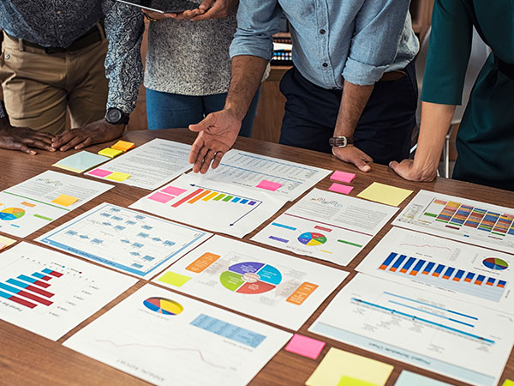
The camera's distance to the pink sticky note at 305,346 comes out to 6 feet.
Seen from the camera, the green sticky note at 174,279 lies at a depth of 6 feet.
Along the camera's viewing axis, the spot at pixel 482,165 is 8 feet out.
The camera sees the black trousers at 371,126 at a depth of 9 feet.
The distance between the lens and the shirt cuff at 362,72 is 8 feet.
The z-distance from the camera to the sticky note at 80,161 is 8 feet.
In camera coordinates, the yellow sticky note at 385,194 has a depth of 7 feet.
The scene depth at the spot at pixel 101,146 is 8 feet.
